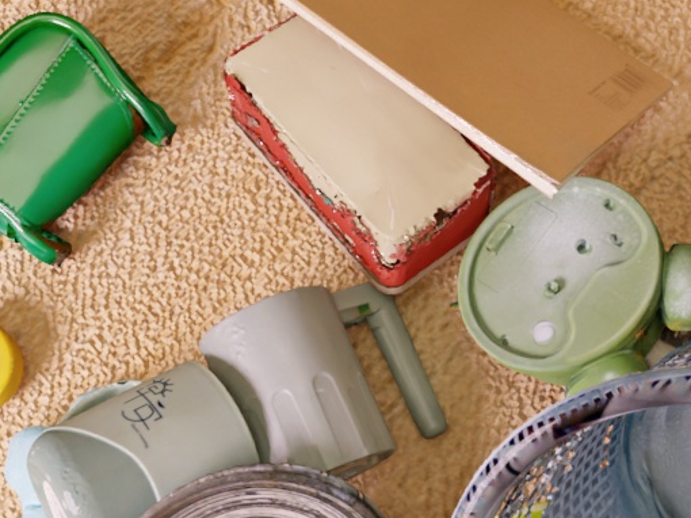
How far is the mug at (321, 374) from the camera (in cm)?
72.1
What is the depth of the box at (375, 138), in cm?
72.6
